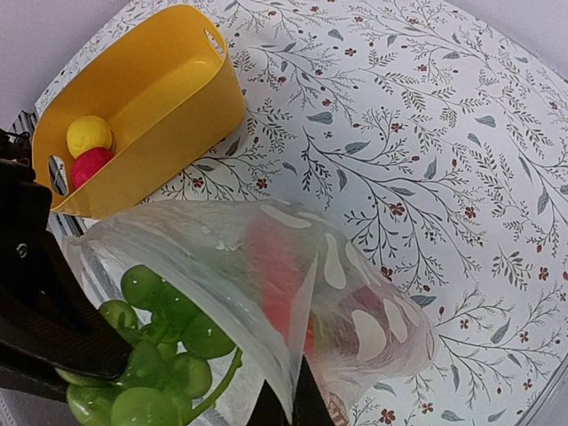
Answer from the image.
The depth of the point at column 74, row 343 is 6.6 centimeters.
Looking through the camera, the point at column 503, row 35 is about 35.7 centimeters away.
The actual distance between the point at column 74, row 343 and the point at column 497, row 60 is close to 54.8 centimeters.
